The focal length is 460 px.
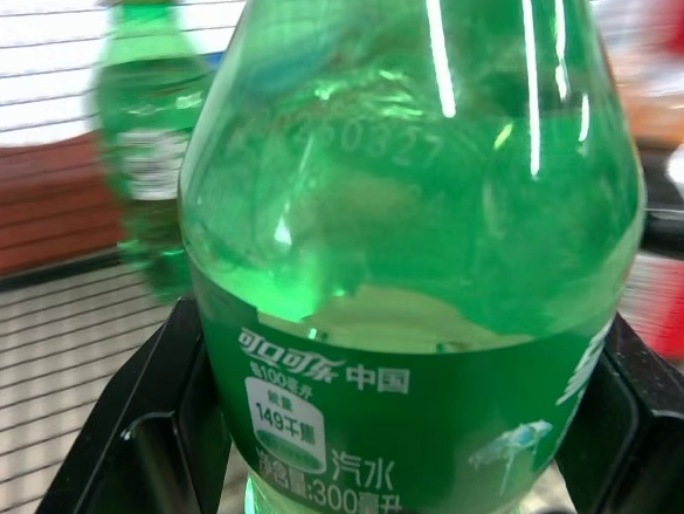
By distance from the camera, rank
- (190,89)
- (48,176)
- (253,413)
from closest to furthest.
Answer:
(253,413) → (190,89) → (48,176)

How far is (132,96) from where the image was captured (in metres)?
0.200

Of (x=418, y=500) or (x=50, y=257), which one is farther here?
(x=50, y=257)

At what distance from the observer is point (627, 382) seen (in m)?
0.065

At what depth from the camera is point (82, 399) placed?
8.41 inches

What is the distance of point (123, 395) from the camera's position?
0.209ft

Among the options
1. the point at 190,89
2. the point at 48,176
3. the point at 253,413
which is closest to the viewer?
the point at 253,413

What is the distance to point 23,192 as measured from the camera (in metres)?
0.268

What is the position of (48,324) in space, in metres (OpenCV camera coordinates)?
(-0.164, 0.038, 0.254)

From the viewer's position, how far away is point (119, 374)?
67 millimetres

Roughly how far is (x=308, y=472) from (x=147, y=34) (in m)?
0.196

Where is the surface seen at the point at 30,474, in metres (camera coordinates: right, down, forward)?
(-0.127, 0.089, 0.184)

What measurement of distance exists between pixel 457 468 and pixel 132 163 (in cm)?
20.4

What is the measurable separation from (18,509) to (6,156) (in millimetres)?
200

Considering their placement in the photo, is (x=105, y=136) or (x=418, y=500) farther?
(x=105, y=136)

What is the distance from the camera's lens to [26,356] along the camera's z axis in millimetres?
236

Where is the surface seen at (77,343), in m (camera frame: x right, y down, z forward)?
(-0.140, 0.046, 0.242)

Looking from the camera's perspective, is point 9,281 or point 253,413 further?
point 9,281

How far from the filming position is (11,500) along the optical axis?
17.6 cm

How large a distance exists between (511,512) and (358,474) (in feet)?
0.096

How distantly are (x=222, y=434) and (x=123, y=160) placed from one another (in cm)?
18.1

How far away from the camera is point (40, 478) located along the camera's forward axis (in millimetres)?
183

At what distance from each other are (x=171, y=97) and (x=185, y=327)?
0.506 feet
